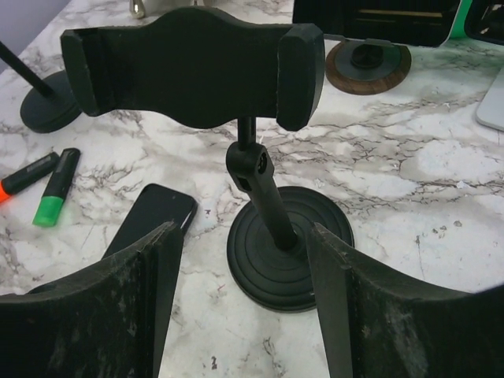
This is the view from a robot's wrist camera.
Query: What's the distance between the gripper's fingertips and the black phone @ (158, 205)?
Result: Approximately 0.198 m.
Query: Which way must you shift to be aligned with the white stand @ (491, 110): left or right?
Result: The answer is right.
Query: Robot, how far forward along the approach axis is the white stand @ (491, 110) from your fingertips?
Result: Approximately 0.159 m.
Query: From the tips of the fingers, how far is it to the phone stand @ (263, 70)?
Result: I'd put it at 0.082 m.
